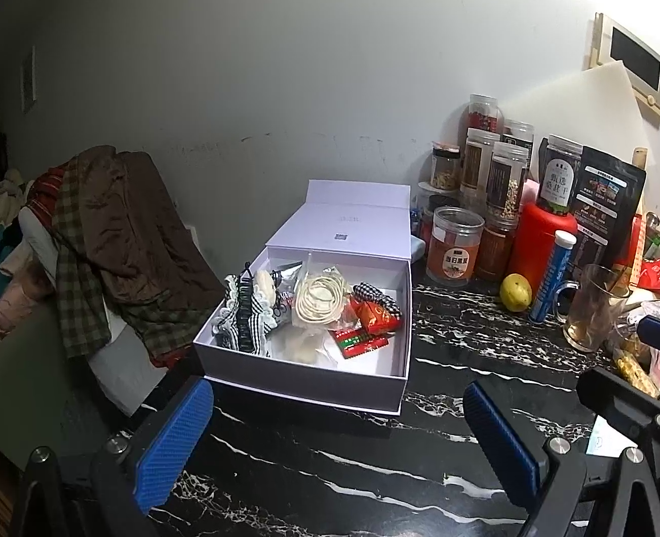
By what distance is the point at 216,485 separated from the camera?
0.22m

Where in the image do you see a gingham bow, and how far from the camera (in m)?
(377, 296), 0.417 m

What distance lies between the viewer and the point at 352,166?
688mm

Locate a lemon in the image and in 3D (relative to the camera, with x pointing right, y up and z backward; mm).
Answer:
(515, 292), at (275, -32, -403)

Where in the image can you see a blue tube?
(552,276)

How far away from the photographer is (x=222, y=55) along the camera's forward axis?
629mm

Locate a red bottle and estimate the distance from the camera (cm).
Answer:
(542,246), 39.2 cm

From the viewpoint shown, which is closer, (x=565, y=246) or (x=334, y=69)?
(x=565, y=246)

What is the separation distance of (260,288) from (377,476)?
24.5 centimetres

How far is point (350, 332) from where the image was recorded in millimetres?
380

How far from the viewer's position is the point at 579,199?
39.7cm

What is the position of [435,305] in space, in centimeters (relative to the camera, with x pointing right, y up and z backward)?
(15.9, -5.4, -44.7)

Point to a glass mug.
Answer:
[590, 309]

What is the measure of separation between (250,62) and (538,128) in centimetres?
66.6

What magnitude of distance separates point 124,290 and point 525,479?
2.761 ft

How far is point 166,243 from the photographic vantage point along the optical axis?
0.84 m

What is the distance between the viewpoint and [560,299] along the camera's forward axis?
1.435 ft

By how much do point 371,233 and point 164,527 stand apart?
497mm

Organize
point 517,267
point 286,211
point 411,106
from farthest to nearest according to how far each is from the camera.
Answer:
point 286,211
point 411,106
point 517,267

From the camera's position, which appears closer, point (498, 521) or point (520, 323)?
point (498, 521)

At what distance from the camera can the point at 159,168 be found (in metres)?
0.86

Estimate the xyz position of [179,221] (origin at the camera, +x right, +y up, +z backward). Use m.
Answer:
(-0.464, 0.149, -0.876)

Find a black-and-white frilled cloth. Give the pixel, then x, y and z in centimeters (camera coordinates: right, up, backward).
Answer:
[253, 322], at (-8.5, -5.9, -33.4)
